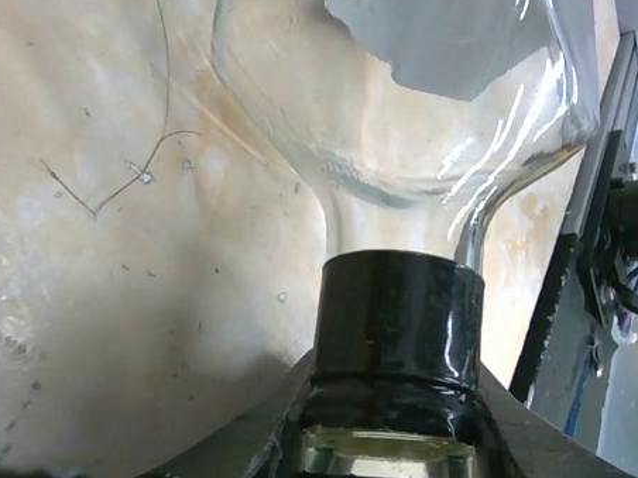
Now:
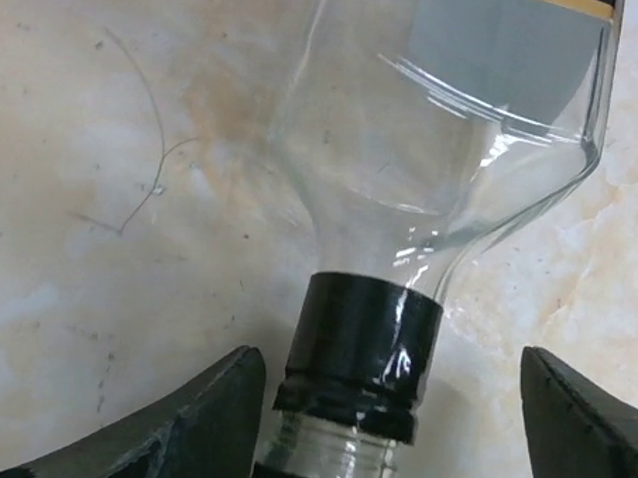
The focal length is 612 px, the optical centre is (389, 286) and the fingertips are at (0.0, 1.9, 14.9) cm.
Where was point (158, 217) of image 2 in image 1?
[139, 213]
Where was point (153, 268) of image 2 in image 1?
[117, 275]
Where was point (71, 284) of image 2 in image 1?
[10, 261]
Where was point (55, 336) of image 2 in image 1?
out of view
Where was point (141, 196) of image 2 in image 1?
[127, 177]
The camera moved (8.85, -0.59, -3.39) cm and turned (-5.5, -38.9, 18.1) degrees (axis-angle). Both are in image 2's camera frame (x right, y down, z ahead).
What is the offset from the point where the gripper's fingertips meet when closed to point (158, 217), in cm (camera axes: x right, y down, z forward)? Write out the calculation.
Match in image 1: (139, 213)
Lens distortion: small
Corrected for the turn = (139, 213) rotated by (5.5, 38.9, -18.1) degrees = (545, 169)
Parallax in x = 545 − 158 = 387 px
Pixels from centre = 545 − 389 = 156 px
Depth = (focal length × move right − pixels from centre × move ahead) ÷ parallax = (612 × 8.85 − 156 × (-3.39)) ÷ 387 = (5416.2 − (-528.84)) ÷ 387 = 5945.04 ÷ 387 = 15.4 cm
Right of the camera = (x − centre x) × depth ÷ focal length = (158 − 389) × 15.4 ÷ 612 = -5.8 cm
Down from the camera = (y − centre y) × depth ÷ focal length = (217 − 286) × 15.4 ÷ 612 = -1.7 cm
From the fingertips = (right, down, depth) − fingertips = (-5.8, -1.7, 15.4) − (0.0, 1.9, 14.9) = (-5.8, -3.6, 0.5) cm
Between the fingers? no
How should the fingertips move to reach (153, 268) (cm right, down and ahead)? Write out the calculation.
Match in image 1: (117, 275)
Lens distortion: small
Corrected for the turn = (117, 275) rotated by (5.5, 38.9, -18.1) degrees = (546, 232)
Parallax in x = 546 − 153 = 393 px
Pixels from centre = 546 − 389 = 157 px
Depth = (focal length × move right − pixels from centre × move ahead) ÷ parallax = (612 × 8.85 − 157 × (-3.39)) ÷ 393 = (5416.2 − (-532.23)) ÷ 393 = 5948.43 ÷ 393 = 15.1 cm
Right of the camera = (x − centre x) × depth ÷ focal length = (153 − 389) × 15.1 ÷ 612 = -5.8 cm
Down from the camera = (y − centre y) × depth ÷ focal length = (268 − 286) × 15.1 ÷ 612 = -0.4 cm
From the fingertips = (right, down, depth) − fingertips = (-5.8, -0.4, 15.1) − (0.0, 1.9, 14.9) = (-5.8, -2.3, 0.2) cm
Between the fingers? no
